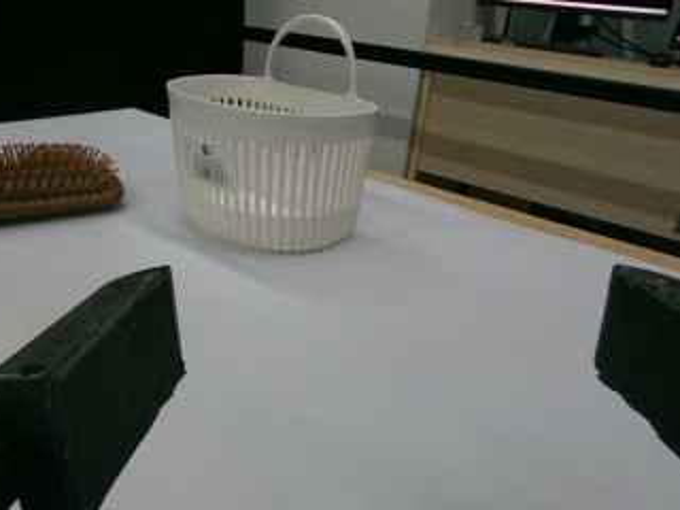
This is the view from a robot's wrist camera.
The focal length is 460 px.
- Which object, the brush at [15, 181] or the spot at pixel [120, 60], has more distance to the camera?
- The spot at pixel [120, 60].
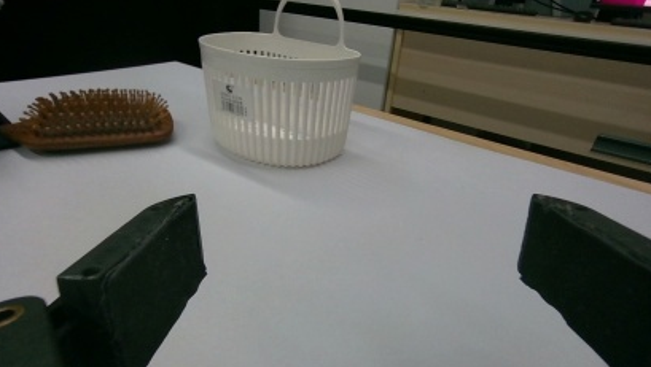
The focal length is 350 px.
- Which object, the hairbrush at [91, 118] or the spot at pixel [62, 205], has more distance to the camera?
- The hairbrush at [91, 118].
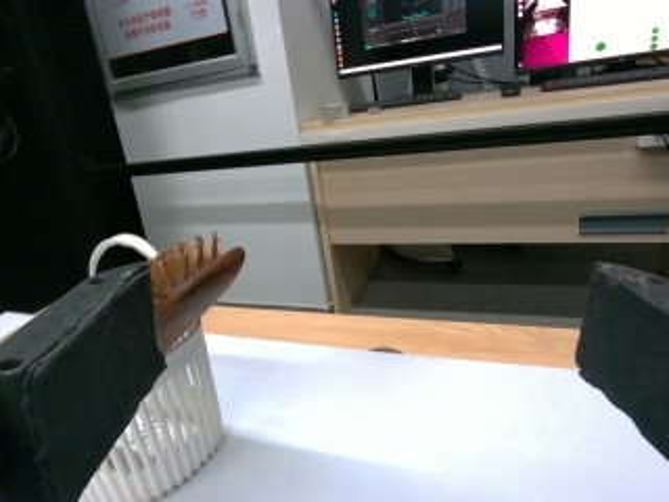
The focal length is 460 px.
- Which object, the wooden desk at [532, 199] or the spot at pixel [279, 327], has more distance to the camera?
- The wooden desk at [532, 199].
